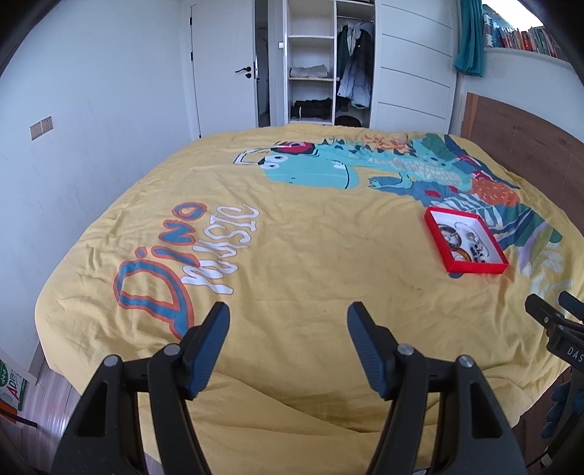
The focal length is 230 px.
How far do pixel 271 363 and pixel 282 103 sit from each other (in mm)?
1715

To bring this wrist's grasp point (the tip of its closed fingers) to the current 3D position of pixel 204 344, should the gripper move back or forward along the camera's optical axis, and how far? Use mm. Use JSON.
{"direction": "back", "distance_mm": 50}

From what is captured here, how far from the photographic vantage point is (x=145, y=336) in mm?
275

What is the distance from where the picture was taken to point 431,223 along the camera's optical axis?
48.1 cm

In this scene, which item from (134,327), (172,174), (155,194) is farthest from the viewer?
(172,174)

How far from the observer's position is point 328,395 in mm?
237

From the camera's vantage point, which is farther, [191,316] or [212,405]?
[191,316]

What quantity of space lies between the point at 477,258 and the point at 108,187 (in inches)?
77.44

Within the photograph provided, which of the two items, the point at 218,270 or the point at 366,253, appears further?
the point at 366,253

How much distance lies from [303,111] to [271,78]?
0.494m

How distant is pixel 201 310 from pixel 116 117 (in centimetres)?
170.7

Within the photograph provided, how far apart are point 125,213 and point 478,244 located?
1047 mm

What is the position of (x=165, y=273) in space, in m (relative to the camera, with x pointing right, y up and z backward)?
(-0.239, -0.052, -0.383)

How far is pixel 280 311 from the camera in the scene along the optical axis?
1.103 ft

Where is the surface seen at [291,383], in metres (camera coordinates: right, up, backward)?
(0.003, -0.175, -0.250)

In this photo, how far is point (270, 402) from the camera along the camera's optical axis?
222 mm

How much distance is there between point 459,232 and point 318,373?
0.525m

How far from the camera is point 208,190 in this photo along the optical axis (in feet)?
2.062

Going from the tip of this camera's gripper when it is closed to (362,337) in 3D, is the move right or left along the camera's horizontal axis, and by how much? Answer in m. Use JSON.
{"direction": "right", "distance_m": 0.033}

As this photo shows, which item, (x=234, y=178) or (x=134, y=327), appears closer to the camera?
(x=134, y=327)

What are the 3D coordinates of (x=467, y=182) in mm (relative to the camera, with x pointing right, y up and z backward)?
(754, 270, -700)

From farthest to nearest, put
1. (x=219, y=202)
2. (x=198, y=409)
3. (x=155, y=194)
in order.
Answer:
(x=155, y=194) → (x=219, y=202) → (x=198, y=409)

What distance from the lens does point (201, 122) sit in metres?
2.044

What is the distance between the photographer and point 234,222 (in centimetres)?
51.2

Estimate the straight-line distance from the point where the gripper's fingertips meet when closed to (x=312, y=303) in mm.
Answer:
228

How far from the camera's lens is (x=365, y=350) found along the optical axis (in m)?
0.086

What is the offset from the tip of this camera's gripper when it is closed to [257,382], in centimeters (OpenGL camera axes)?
(-4.0, -14.0, -12.0)
